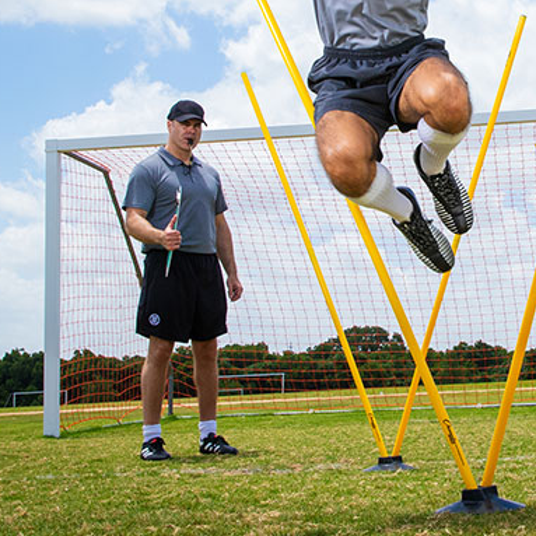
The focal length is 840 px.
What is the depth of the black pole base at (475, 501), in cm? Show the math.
Edges: (436, 511), (525, 506)
Actual size: about 25.5 cm
Apparent size = sqrt((525 - 436)^2 + (511 - 506)^2) = 89 px
Depth = focal length * actual size / apparent size = 840 * 25.5 / 89 = 240.7 cm
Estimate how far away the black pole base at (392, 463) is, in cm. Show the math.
Edges: (364, 469), (414, 469)
Actual size: about 20.4 cm
Apparent size = 414 - 364 = 50 px
Depth = focal length * actual size / apparent size = 840 * 20.4 / 50 = 342.7 cm
